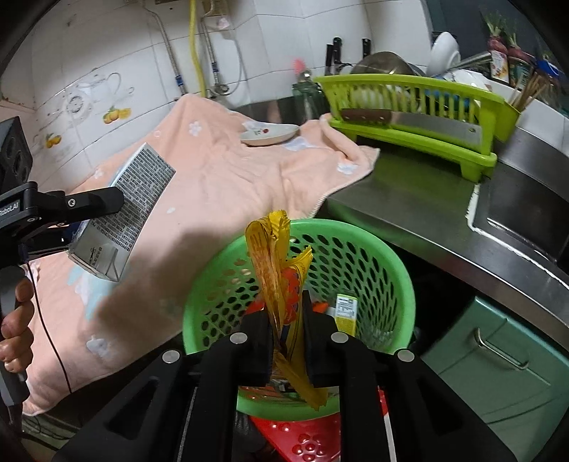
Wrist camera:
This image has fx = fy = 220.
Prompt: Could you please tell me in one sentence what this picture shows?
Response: A black gripper holds a crinkled yellow and white wrapper over a green basket with holes in a kitchen, while another gripper at the left holds a silvery, speckled box-like item.

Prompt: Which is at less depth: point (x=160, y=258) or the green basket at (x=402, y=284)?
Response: the green basket at (x=402, y=284)

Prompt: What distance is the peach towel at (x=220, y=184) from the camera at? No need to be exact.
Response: 0.41 m

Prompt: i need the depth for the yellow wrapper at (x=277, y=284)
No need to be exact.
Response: 0.10 m

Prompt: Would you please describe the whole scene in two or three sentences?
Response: This is a kitchen with white wall tiles, a metal counter and a peach cloth spread over the surface on the left, with a plate resting on it. A green dish rack with kitchenware stands on the counter at the back. In the foreground, a black gripper holds a yellow and white wrapper above a round green basket containing a few items, and a second gripper on the left holds a silvery box-like item.

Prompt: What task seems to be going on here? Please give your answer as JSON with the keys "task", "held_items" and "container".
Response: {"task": "apparently moving wrappers or packaging into or out of a basket", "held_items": ["crinkled yellow and white wrapper", "silvery speckled box-like item"], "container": "round green basket with holes"}

